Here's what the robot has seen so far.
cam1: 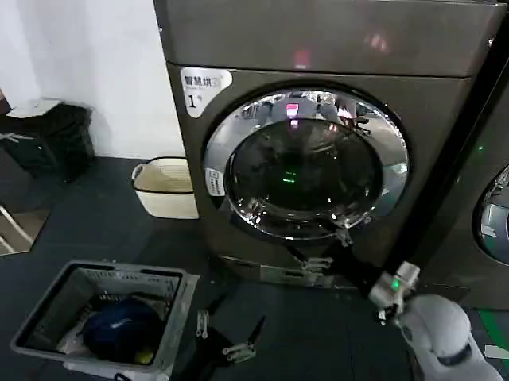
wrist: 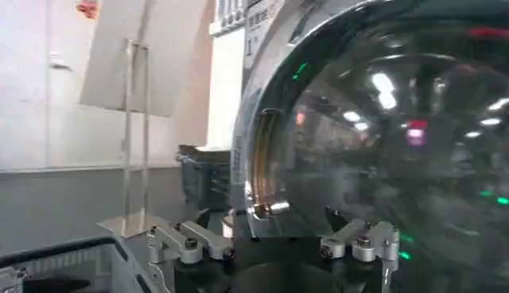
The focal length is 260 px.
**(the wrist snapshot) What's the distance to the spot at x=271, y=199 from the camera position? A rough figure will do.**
50 cm

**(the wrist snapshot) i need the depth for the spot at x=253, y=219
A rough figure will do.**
47 cm

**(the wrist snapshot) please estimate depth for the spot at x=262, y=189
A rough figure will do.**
49 cm

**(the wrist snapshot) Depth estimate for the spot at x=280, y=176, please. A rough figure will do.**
50 cm

